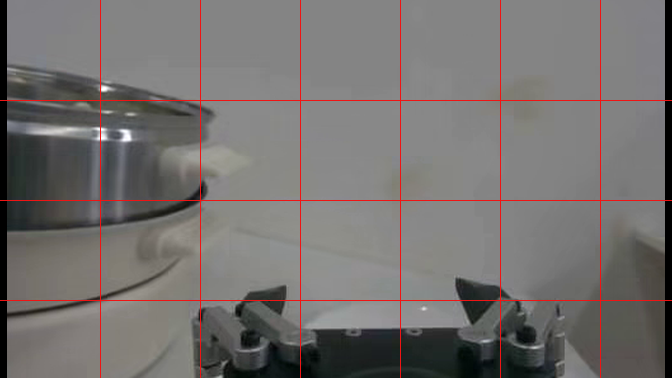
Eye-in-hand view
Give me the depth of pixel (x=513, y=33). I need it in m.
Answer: approx. 0.619 meters
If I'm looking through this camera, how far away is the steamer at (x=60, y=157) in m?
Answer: approx. 0.249 meters
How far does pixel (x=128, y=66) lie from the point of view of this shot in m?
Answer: approx. 0.688 meters
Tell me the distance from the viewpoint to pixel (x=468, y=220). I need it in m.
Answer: approx. 0.684 meters
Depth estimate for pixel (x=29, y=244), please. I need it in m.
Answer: approx. 0.250 meters
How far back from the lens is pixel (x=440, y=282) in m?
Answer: approx. 0.681 meters
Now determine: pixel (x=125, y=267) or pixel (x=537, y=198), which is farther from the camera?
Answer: pixel (x=537, y=198)
